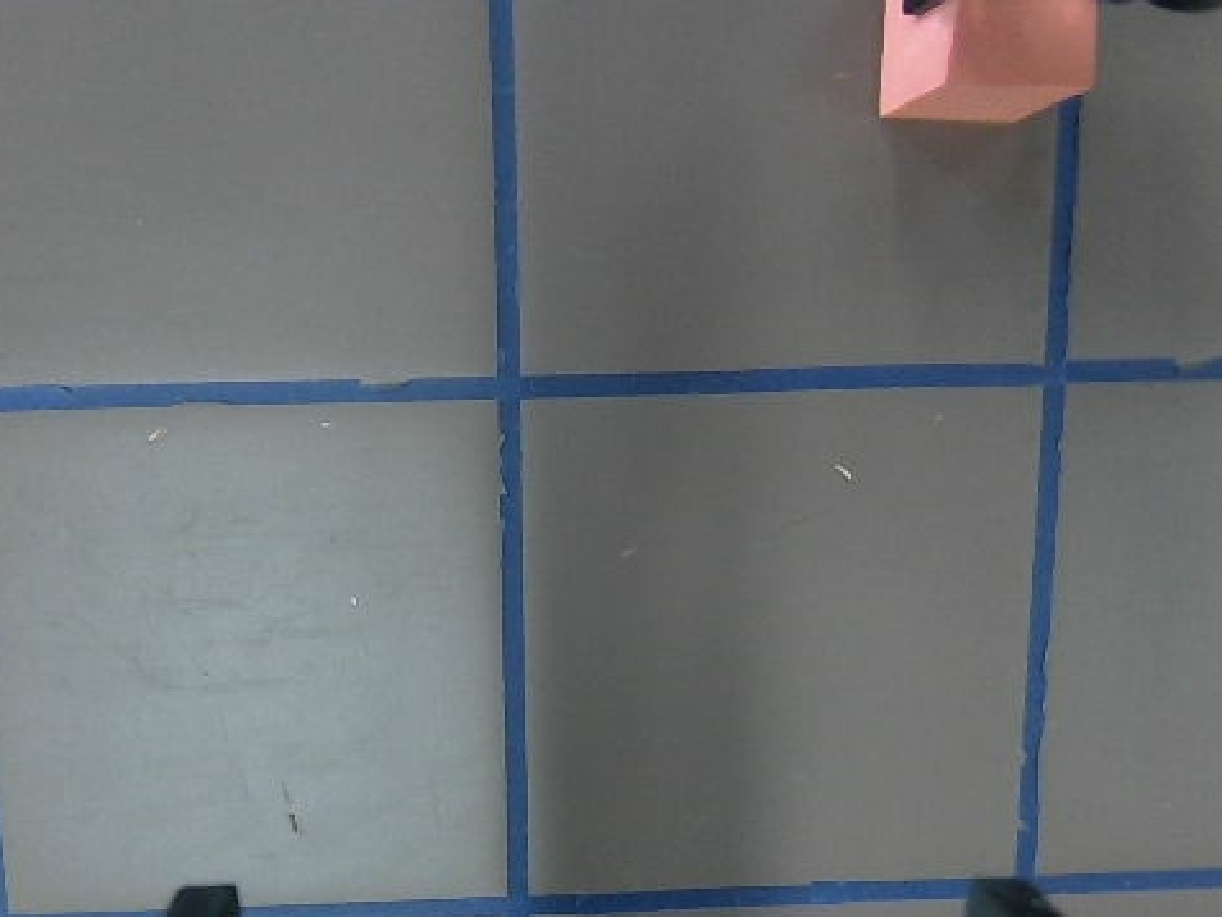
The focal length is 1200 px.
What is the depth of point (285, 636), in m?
0.539
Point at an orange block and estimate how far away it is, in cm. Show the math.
Location: (982, 62)
Edges: (885, 61), (1095, 61)
Span in pixels = 1095 − 885 = 210 px
True span ≈ 8.0 cm
Depth = focal length × true span / span in pixels = 1200 × 8.0 / 210 = 45.7 cm
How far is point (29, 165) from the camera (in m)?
0.499
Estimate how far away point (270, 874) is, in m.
0.559
